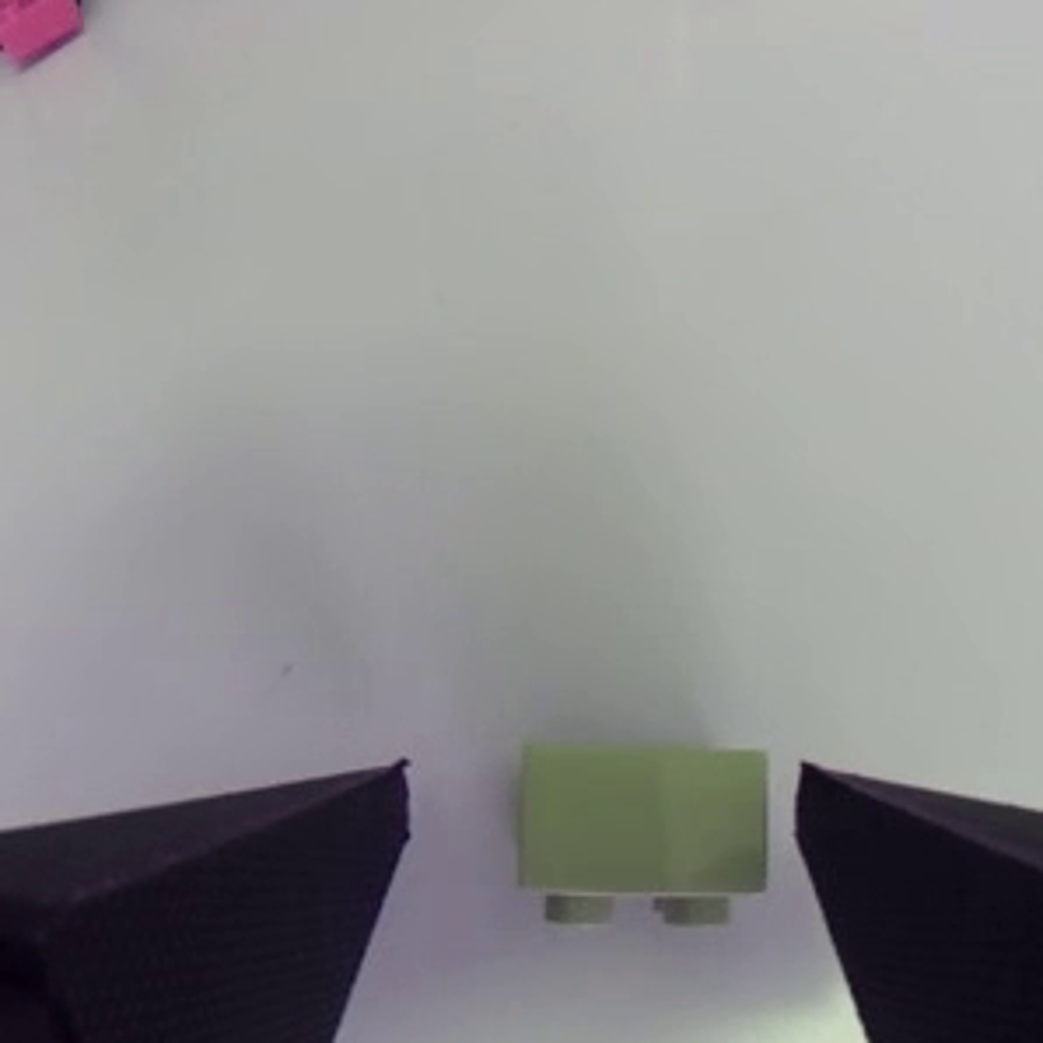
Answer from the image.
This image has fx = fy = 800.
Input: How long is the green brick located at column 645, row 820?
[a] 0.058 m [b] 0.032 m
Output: [b] 0.032 m
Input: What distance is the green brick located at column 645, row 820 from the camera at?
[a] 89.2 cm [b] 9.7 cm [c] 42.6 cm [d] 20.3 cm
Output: [b] 9.7 cm
